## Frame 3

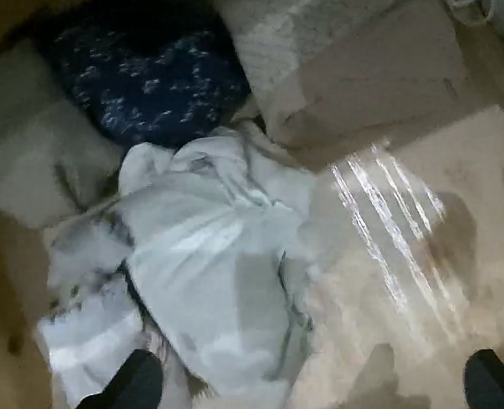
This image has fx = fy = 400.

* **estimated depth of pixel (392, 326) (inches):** 6.3
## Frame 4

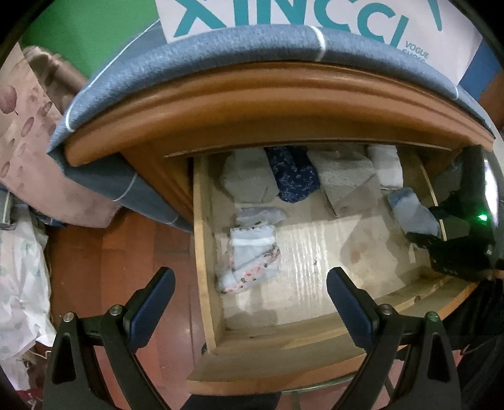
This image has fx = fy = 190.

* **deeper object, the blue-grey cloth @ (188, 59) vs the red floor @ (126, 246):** red floor
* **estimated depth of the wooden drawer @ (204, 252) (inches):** 7.8
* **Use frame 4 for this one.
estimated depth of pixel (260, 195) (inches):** 10.0
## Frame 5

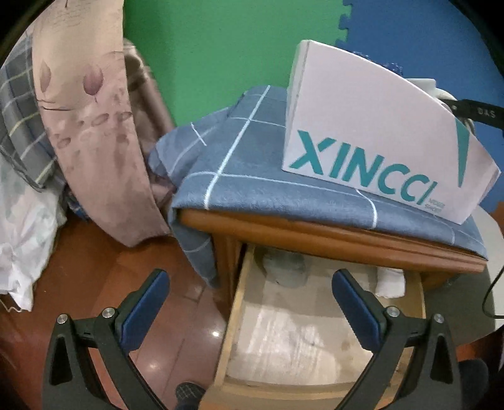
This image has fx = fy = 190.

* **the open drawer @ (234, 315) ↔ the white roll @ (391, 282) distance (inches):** 12.1
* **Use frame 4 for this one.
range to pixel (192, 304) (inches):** 18.8
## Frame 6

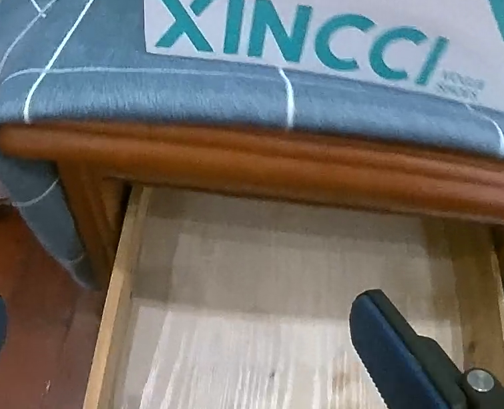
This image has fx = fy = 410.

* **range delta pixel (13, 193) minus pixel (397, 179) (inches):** 1.3
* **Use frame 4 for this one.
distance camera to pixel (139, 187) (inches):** 6.8
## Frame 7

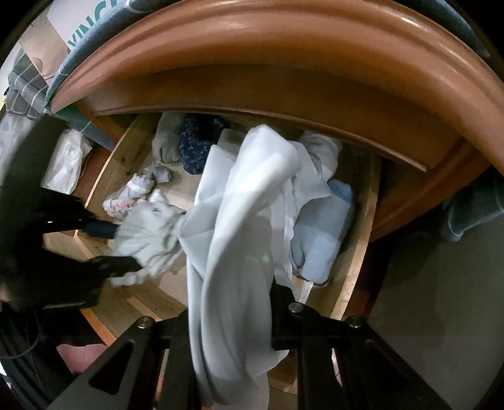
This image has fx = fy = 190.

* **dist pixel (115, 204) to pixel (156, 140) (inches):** 4.7
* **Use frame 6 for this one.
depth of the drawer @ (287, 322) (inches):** 15.0
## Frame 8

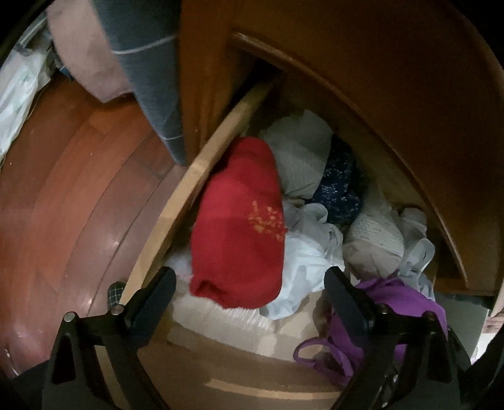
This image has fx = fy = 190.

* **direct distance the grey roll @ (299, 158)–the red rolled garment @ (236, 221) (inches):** 3.7
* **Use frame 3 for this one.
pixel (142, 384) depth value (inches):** 3.7
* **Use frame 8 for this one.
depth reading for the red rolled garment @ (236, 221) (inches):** 4.4
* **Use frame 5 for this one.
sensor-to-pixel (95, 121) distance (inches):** 13.3
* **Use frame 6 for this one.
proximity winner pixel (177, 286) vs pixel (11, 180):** pixel (11, 180)
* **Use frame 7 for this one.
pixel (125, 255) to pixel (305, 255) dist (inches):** 6.9
